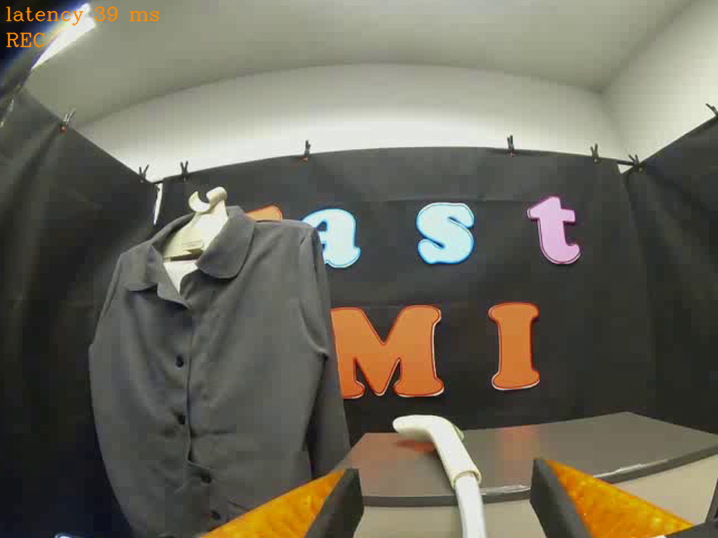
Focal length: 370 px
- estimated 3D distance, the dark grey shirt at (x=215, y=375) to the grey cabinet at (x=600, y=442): 592 mm
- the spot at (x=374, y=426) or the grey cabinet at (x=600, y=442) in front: The grey cabinet at (x=600, y=442)
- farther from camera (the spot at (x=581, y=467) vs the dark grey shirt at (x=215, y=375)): The dark grey shirt at (x=215, y=375)
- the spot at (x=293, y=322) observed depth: 489 mm
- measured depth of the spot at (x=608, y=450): 365 mm
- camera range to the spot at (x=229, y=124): 1806 mm
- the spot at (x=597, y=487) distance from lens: 83 mm
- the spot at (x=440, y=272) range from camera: 1166 mm
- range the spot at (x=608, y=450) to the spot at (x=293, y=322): 498 mm
